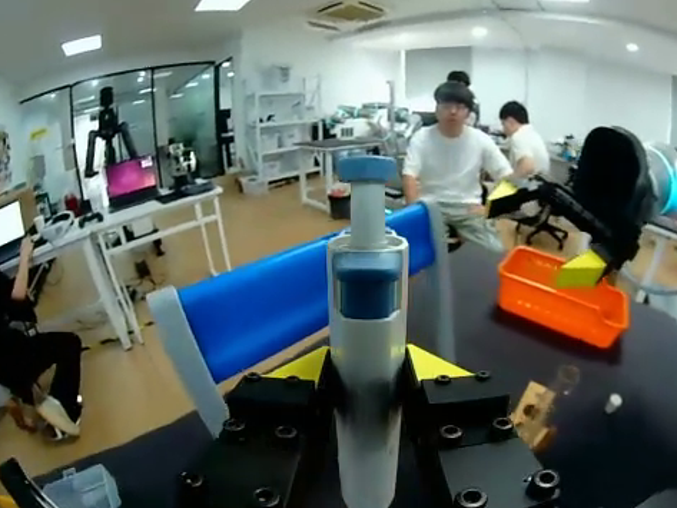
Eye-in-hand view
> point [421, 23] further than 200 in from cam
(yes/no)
no
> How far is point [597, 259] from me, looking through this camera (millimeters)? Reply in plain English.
From the lens, point [597, 259] is about 211 mm away.
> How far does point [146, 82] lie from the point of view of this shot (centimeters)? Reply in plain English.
Seen from the camera, point [146, 82] lies at a depth of 390.0 cm.
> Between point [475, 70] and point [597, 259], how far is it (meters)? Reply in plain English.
Straight-line distance, point [597, 259] to point [475, 70]: 5.823 m.
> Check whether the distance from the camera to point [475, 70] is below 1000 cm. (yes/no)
yes
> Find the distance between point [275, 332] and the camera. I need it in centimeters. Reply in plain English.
Along the camera's viewing axis, point [275, 332] is 21.6 cm out.
